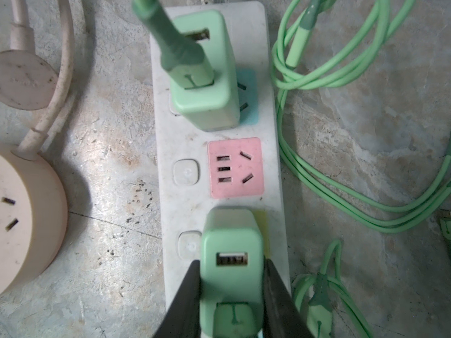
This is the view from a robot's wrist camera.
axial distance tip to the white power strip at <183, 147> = 5.5 centimeters
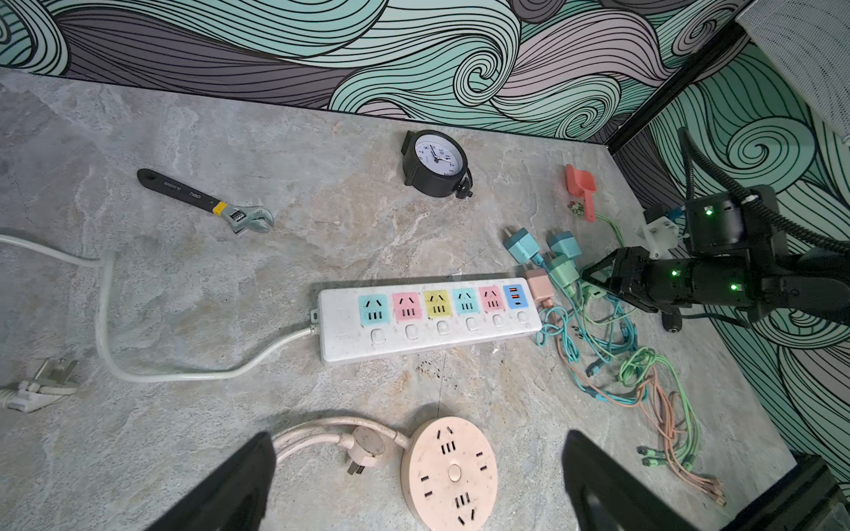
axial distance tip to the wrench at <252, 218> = 30.3 centimeters
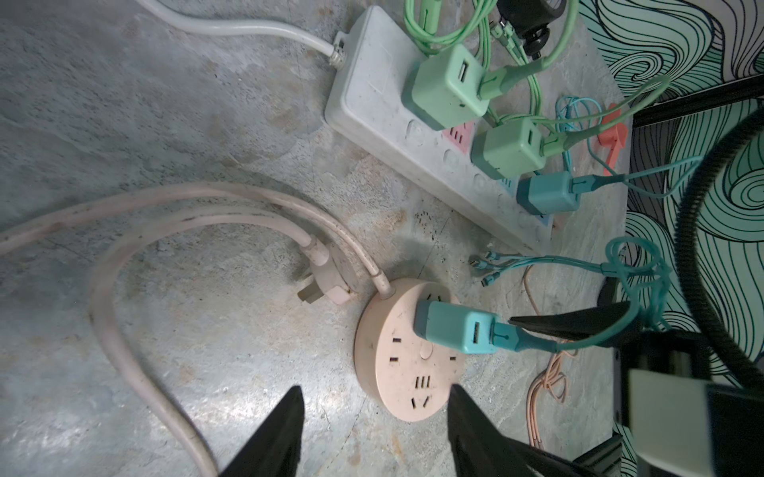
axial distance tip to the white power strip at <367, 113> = 13.1 centimeters
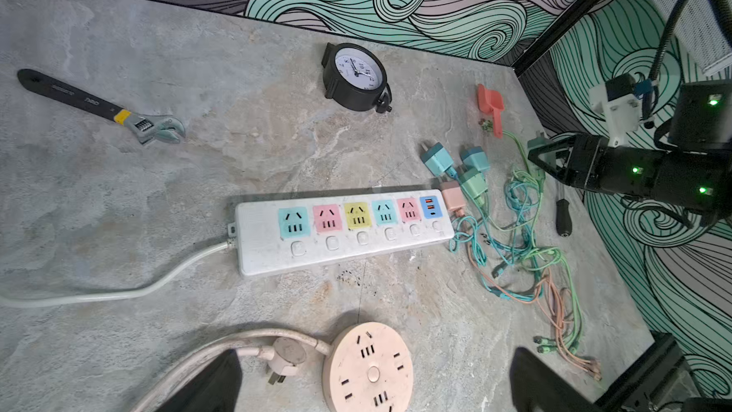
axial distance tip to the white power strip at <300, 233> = 21.8 centimeters
